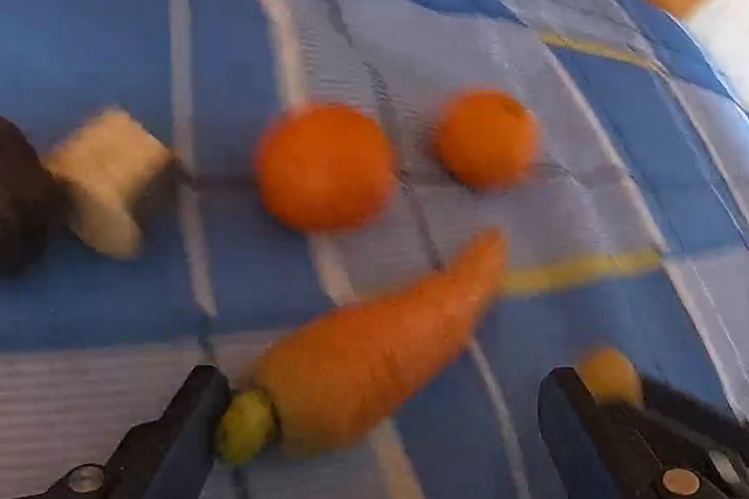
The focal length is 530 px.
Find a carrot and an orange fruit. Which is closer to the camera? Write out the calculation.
Carrot: at (348, 368), depth ~ 11.5 cm
Orange fruit: at (325, 159), depth ~ 13.7 cm
Comparison: 11.5 < 13.7
Closer: carrot
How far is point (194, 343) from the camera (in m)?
0.12
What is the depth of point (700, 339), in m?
0.21
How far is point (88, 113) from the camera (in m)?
0.14
